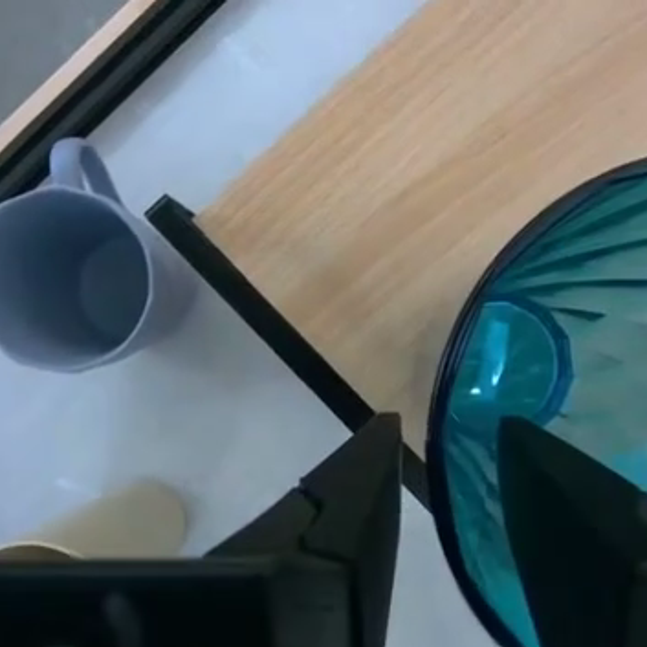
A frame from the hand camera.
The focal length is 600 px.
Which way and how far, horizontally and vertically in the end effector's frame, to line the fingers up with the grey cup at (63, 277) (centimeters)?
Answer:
It's 21 cm left and 3 cm down in the gripper's frame.
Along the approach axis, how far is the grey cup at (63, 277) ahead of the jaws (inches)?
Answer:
Around 10 in forward.
